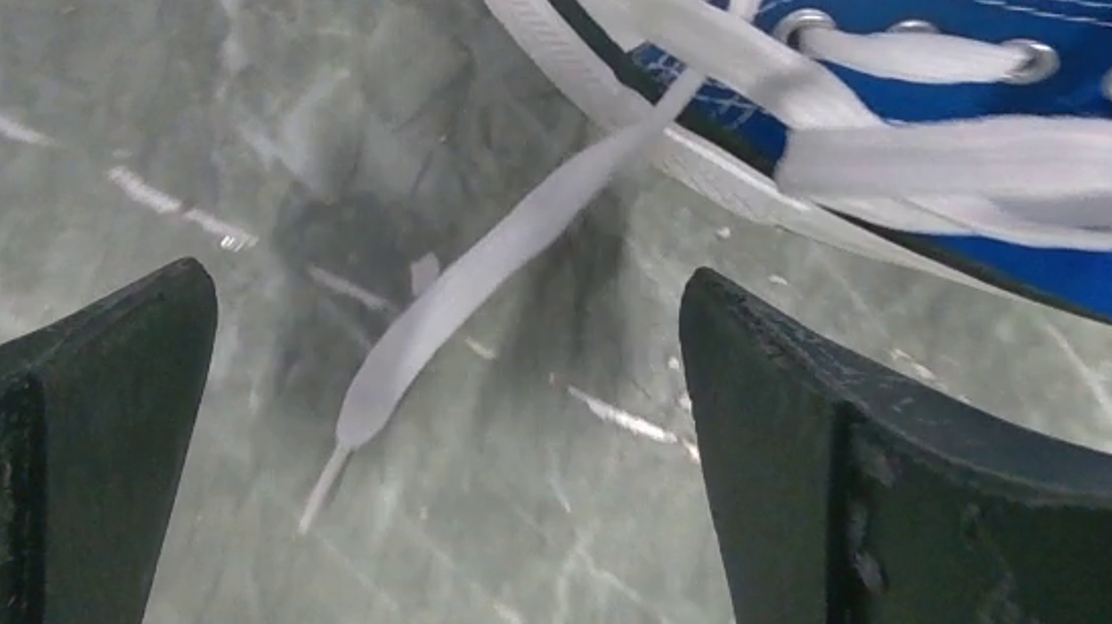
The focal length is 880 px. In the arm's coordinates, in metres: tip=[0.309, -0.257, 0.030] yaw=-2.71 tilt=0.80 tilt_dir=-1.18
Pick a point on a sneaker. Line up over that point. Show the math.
Sneaker: at (1019, 127)
Going straight down, the gripper lands at: (446, 259)
Offset right in the picture ≈ 0.066 m
Offset up in the picture ≈ 0.029 m
Picture right, in the arm's axes = (cos(yaw), sin(yaw)) = (cos(-2.71), sin(-2.71)) = (-0.908, -0.418)
Picture up, in the arm's axes = (-sin(yaw), cos(yaw)) = (0.418, -0.908)
Move = offset right × picture right + offset up × picture up = 0.066 × (-0.908, -0.418) + 0.029 × (0.418, -0.908) = (-0.048, -0.054) m
New position = tip + move = (0.309, -0.257) + (-0.048, -0.054) = (0.261, -0.311) m
Length of the move = √((-0.048)² + (-0.054)²) = 0.072 m
Lined up before moving (within 0.02 m)? 0.072 ≥ 0.02, so no
